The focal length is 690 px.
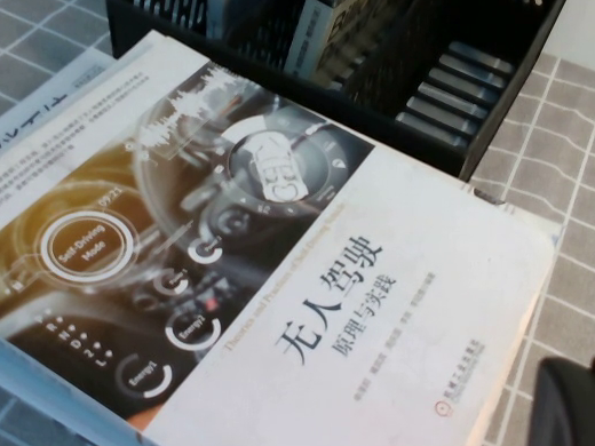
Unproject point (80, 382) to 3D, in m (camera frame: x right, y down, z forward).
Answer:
(-0.081, 0.060, 0.263)

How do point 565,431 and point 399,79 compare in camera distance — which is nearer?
point 565,431

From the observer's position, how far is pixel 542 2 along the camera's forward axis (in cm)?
55.9

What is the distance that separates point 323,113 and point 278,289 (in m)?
0.14

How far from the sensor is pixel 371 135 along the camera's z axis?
39.6 cm

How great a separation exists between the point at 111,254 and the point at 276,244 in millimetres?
72

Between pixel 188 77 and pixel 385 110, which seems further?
pixel 385 110

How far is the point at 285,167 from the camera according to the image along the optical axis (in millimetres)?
344

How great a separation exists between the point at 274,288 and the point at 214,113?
4.33 inches

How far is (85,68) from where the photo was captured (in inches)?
18.59

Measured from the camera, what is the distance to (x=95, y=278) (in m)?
0.29

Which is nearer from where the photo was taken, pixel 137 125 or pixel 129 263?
pixel 129 263

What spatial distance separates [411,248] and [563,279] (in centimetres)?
18.7

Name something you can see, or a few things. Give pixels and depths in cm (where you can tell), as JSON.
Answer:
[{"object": "stand", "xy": [451, 144]}, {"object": "cream book", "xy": [292, 277], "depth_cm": 30.4}]

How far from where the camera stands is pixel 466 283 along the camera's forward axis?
31.2 cm

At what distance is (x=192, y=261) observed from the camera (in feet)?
0.99

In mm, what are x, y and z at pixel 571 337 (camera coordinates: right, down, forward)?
(170, 71, 430)

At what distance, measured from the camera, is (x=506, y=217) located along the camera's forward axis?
339 millimetres
